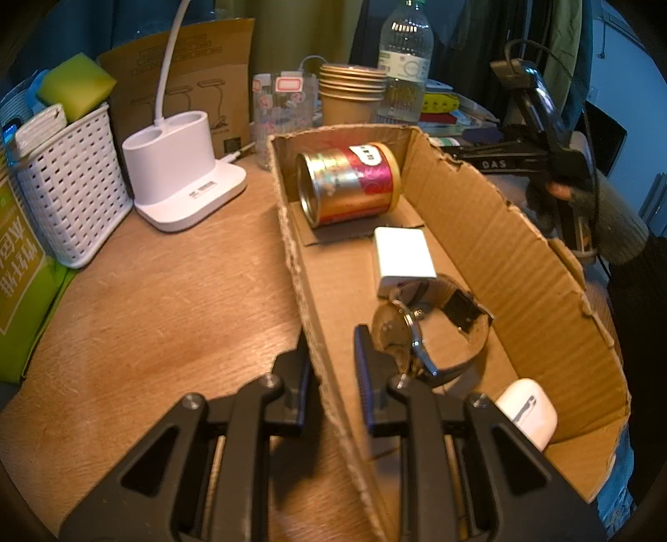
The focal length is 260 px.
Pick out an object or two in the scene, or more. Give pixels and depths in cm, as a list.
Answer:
- yellow lid (395,176): 16.2 cm
- dark strap (430,329): 14.3 cm
- wooden tabletop (167,317): 13.5 cm
- shallow brown cardboard tray (500,234): 13.1 cm

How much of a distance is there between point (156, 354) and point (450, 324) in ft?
0.585

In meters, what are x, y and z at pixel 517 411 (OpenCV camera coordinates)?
(0.091, 0.069, 0.085)

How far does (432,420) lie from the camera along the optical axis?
59 millimetres

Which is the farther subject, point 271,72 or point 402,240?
point 271,72

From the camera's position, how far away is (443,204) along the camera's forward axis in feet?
0.586

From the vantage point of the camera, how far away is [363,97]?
0.706 ft

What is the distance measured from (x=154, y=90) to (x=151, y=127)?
0.046 m

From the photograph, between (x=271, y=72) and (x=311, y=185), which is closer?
(x=311, y=185)

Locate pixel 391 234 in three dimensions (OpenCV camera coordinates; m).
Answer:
(0.040, -0.023, 0.161)

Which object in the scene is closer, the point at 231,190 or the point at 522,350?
the point at 522,350

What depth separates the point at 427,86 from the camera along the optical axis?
0.336m

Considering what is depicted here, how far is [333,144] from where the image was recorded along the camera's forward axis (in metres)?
0.186

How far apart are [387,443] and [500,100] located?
78.1 cm

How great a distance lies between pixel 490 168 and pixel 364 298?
16.2 cm

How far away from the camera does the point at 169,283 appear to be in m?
0.151

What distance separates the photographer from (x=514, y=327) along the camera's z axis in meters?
0.126

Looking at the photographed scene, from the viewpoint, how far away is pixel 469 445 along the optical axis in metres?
0.054
